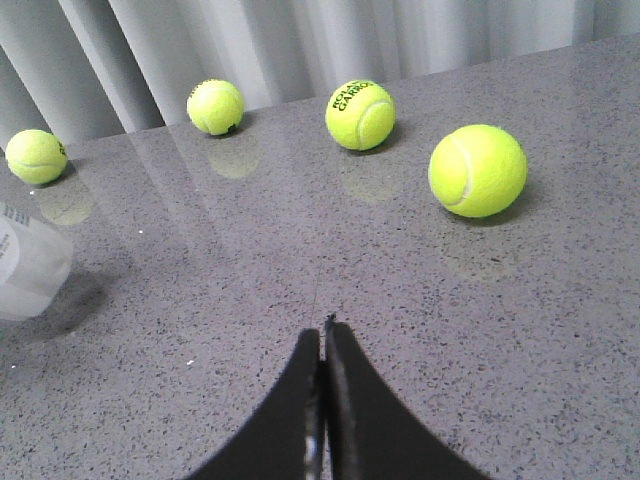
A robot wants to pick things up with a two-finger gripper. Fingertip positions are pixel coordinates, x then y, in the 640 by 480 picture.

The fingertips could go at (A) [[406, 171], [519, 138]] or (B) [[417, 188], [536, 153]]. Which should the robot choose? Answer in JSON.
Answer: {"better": "B", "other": "slips"}

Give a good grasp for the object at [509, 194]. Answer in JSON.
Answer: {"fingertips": [[417, 184], [544, 164]]}

